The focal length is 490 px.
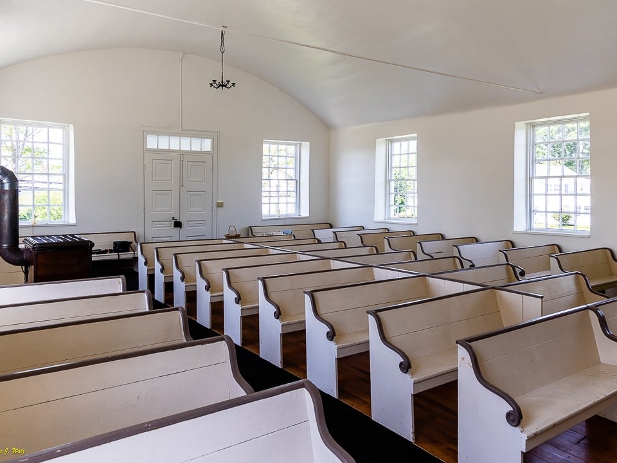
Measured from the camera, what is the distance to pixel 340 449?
5.03ft

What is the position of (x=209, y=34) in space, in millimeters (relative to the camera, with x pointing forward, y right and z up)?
(8104, -1630, 3261)

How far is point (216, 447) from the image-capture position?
60.1 inches

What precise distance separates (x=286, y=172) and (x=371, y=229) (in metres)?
2.39

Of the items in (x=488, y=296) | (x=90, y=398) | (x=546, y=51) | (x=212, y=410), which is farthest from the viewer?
(x=546, y=51)

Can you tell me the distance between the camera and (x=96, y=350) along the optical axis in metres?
2.66

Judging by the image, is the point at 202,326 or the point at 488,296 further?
the point at 202,326

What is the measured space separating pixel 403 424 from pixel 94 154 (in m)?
7.41

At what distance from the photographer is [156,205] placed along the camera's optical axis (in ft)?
29.7

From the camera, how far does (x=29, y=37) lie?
6579mm

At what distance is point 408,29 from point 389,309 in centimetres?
469

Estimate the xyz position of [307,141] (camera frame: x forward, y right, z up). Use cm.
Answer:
(1060, -2, 196)

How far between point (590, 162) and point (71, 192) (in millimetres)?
8059

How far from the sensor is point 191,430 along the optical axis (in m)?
1.50

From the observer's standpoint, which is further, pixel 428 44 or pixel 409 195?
pixel 409 195

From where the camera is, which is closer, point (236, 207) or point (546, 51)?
point (546, 51)

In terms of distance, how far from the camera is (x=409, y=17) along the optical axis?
6.07m

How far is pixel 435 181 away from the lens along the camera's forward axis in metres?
8.59

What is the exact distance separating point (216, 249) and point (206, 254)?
74 cm

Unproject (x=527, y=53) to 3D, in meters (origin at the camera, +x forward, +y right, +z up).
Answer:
(6.10, 2.77, 2.26)

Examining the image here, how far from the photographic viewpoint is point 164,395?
2103mm

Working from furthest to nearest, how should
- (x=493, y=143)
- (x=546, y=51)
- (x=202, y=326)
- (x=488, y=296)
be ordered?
1. (x=493, y=143)
2. (x=546, y=51)
3. (x=202, y=326)
4. (x=488, y=296)

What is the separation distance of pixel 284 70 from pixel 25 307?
7.20 meters
